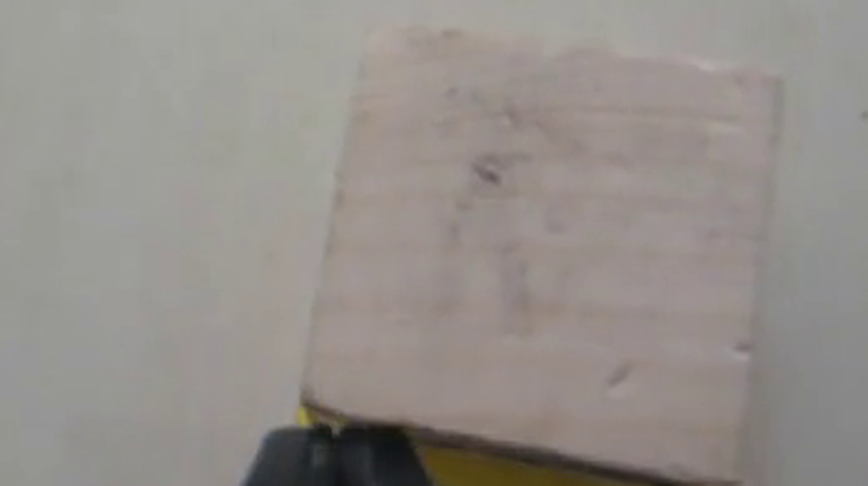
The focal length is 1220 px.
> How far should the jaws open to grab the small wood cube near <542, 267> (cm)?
Roughly 3.9 cm.
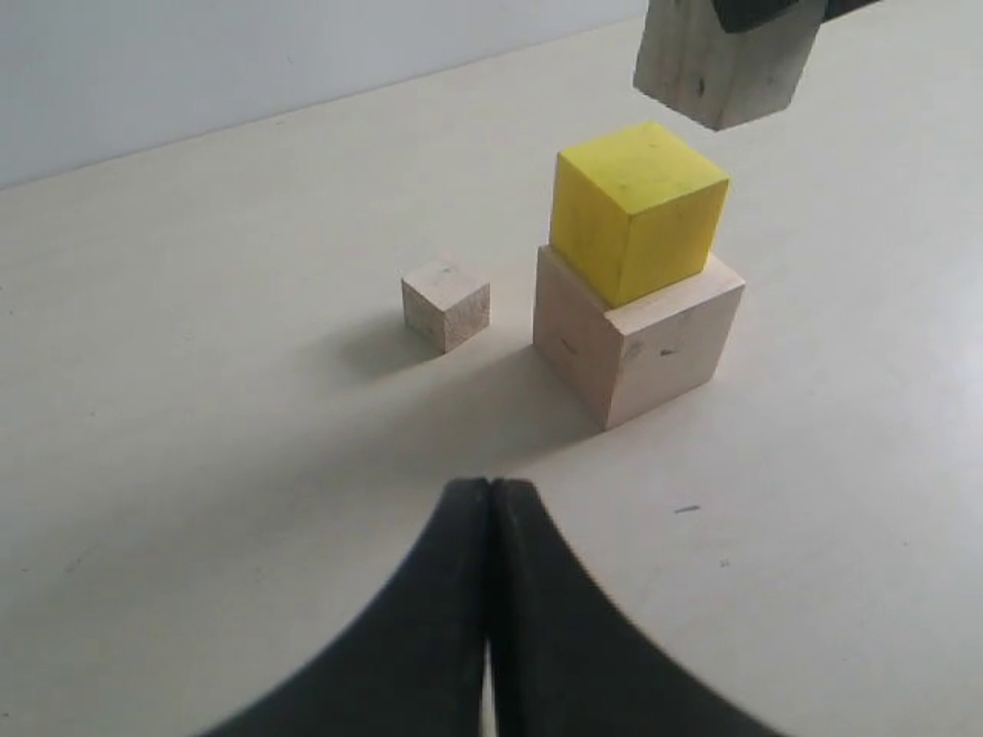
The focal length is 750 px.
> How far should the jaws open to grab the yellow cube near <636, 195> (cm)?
Roughly 9.5 cm.
